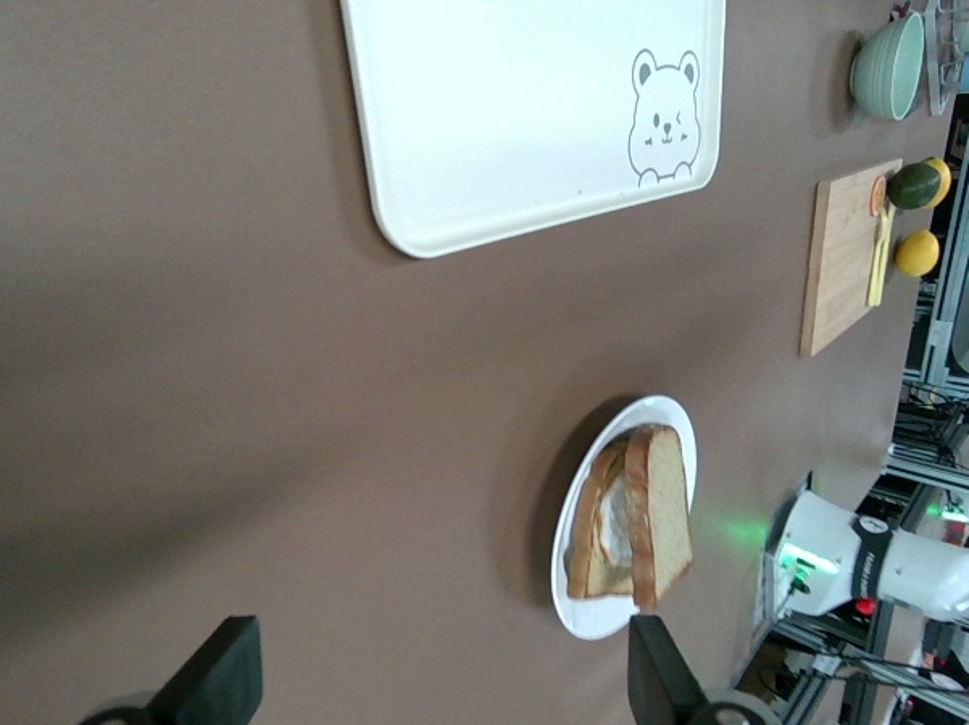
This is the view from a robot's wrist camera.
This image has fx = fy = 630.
Input: For the shortest reach from an image edge to the slices at (661, 511), should the arm enter from the right or left edge?
Output: right
Input: Shifting the gripper to the camera's left: is that moving closer to the slices at (661, 511)?
Output: no
